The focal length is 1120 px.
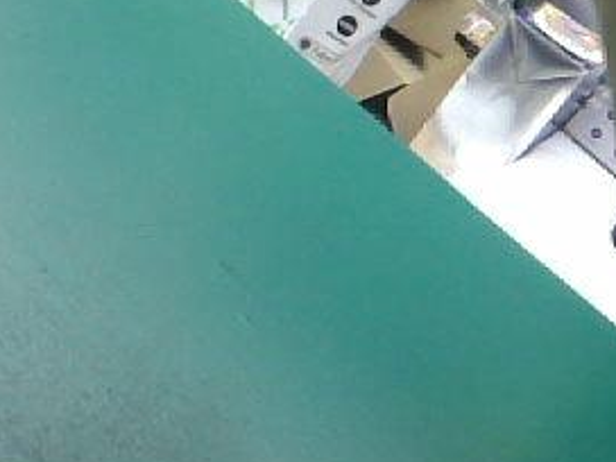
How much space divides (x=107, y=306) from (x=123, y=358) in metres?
0.032

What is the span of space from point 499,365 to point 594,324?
14.1cm

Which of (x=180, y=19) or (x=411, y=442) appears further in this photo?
(x=180, y=19)

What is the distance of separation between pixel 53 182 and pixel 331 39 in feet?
2.239

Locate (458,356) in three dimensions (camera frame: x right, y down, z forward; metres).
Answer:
(0.089, 0.074, 0.667)

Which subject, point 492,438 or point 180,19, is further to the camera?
point 180,19

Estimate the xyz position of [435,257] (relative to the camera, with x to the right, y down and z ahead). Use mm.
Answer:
(84, 17, 744)

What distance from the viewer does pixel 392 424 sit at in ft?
1.903

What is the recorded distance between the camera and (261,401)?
538 mm

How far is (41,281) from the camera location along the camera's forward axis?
51.7 centimetres

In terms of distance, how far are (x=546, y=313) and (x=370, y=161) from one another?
0.527 feet

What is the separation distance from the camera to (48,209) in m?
0.559

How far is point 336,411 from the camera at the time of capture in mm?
565

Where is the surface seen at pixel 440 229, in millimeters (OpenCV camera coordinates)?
(92, -1, 779)

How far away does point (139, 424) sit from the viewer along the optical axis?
1.578 feet

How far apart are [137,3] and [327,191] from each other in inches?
7.94

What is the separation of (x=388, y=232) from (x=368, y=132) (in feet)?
0.415

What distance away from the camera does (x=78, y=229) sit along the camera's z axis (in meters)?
0.560

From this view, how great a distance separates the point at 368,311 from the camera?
649 mm

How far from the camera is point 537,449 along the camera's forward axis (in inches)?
25.09
